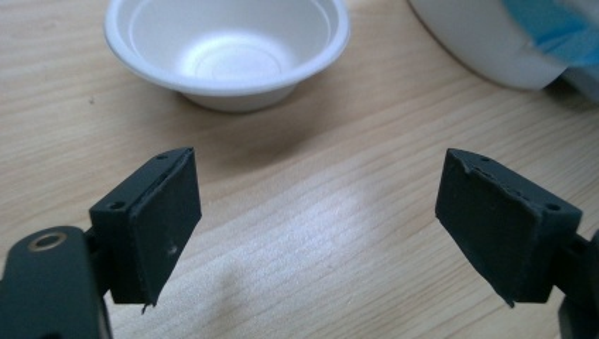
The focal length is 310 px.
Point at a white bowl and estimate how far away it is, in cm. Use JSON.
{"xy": [228, 51], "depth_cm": 21.9}
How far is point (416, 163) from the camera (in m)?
0.180
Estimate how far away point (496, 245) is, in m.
0.077
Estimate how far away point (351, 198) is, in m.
0.164
